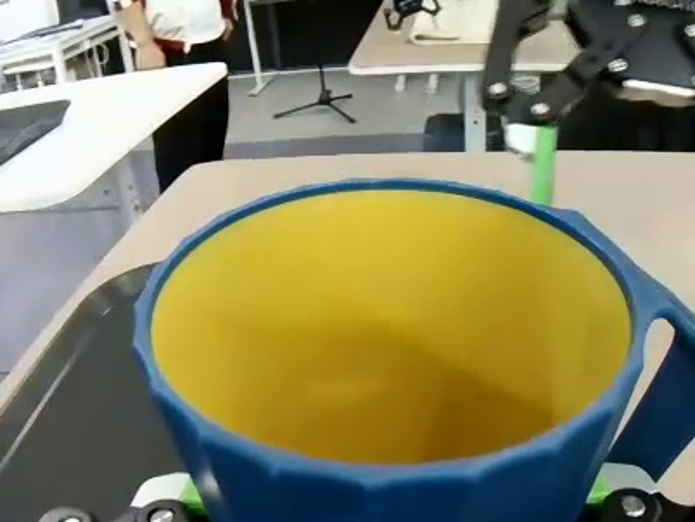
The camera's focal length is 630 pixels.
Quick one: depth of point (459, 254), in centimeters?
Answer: 12.8
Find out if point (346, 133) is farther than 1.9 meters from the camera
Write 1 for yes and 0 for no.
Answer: 1
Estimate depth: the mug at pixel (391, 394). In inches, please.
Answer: 5.6
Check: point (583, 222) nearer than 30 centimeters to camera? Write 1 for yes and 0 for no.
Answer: 1
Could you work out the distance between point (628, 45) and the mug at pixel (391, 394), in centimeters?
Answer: 18.1
